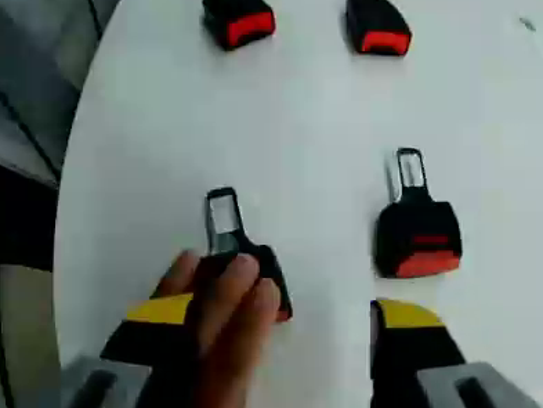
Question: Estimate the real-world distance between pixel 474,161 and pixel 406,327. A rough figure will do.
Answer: About 0.15 metres.

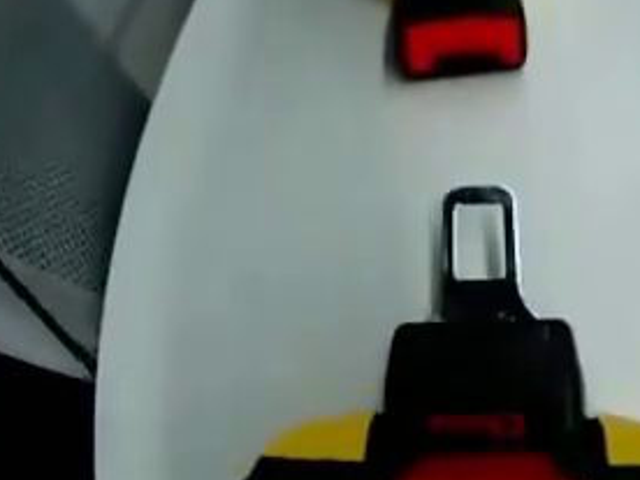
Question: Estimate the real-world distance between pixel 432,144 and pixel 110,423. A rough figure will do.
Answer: About 0.16 metres.

